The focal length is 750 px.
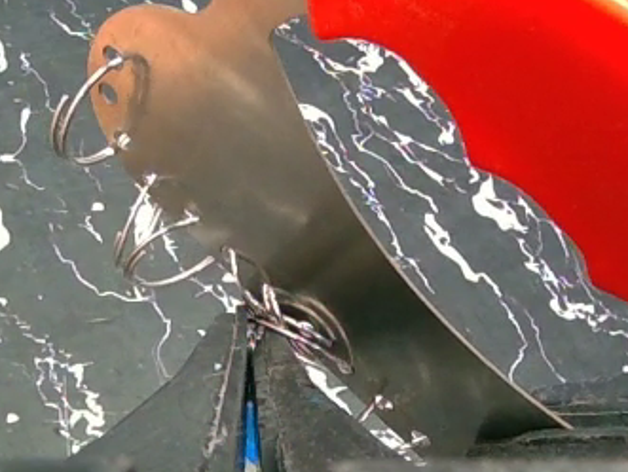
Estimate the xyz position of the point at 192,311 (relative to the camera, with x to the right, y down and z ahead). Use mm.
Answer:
(-64, 40, 387)

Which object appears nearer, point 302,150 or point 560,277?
point 302,150

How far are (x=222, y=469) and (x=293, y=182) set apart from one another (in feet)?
0.168

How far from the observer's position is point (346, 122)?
50.1 cm

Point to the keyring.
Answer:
[306, 330]

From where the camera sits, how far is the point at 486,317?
1.469 feet

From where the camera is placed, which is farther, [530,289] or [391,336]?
[530,289]

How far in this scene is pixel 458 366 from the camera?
122 millimetres

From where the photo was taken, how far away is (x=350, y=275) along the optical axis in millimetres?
123

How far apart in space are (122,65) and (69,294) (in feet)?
0.901

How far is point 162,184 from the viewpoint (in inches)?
5.06

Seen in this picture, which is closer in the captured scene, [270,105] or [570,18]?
[570,18]

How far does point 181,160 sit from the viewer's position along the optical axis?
0.124m

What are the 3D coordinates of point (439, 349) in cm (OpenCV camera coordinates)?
(2.0, 1.8, 12.2)

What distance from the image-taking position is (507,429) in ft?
0.407

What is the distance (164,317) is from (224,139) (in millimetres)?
275

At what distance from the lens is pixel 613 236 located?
3.47 inches
